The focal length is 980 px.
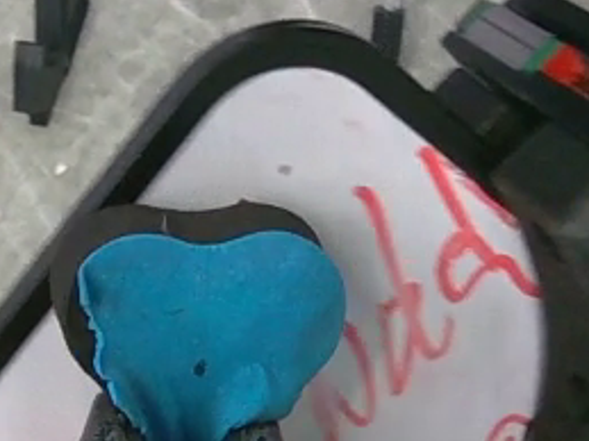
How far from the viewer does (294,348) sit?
131 millimetres

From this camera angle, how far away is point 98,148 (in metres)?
0.447

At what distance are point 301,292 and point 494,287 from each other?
48 mm

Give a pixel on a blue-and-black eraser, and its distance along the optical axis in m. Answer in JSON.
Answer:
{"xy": [208, 314], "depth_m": 0.128}

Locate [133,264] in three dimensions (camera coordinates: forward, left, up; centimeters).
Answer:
(12.7, 2.1, -0.6)

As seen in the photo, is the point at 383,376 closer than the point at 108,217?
No

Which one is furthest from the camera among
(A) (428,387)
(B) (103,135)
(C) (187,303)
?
(B) (103,135)

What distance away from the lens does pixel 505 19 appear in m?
0.171

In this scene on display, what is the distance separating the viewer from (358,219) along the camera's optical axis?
0.155 meters

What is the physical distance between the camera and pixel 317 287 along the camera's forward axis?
132 mm

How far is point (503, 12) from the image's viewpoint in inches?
6.80

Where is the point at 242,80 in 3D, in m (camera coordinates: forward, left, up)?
(0.142, 0.008, 0.020)

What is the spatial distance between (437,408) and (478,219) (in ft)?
0.121

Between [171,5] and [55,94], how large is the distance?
7.3 cm

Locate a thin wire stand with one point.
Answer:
[51, 12]

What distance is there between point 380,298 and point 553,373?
36mm

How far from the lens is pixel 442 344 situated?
16.8cm

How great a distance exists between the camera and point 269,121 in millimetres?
145

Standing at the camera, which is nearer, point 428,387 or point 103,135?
point 428,387
